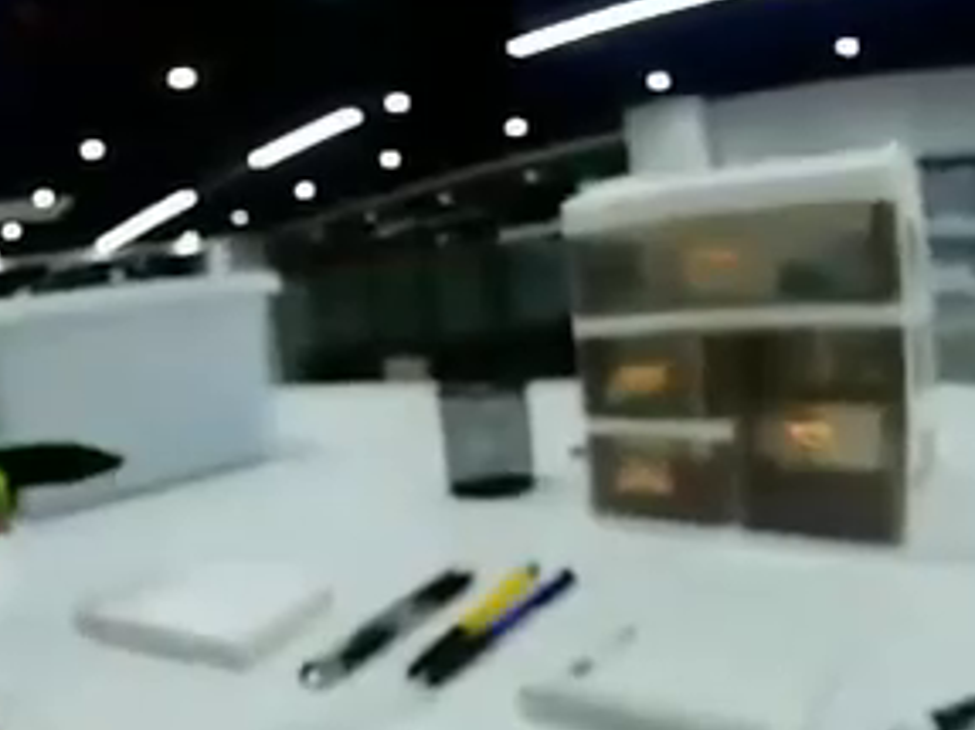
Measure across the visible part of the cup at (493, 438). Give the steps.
Physical span: about 7.6 cm
Edges: (442, 444), (530, 435)
Apparent span = sqrt((530 - 442)^2 + (444 - 435)^2) = 88 px
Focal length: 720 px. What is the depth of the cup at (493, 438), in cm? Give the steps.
Distance = focal length * physical span / apparent span = 720 * 7.6 / 88 = 62.2 cm
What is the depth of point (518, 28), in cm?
411.6
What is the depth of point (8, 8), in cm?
273.1
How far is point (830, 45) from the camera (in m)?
4.059
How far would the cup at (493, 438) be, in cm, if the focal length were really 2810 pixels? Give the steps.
Distance = focal length * physical span / apparent span = 2810 * 7.6 / 88 = 242.7 cm
